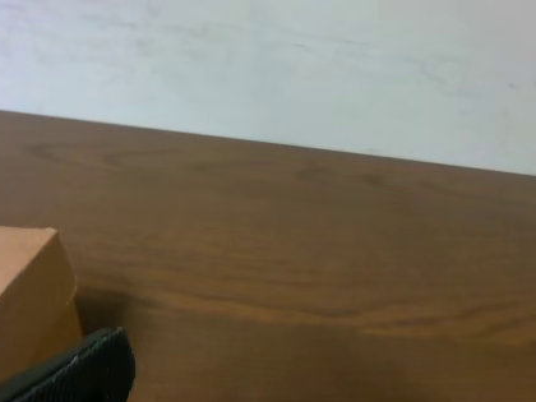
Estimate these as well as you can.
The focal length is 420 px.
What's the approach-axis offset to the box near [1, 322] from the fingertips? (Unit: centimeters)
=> 7.2 centimeters.
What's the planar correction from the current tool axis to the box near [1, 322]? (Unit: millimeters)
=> 145 millimeters left, then 51 millimeters down.
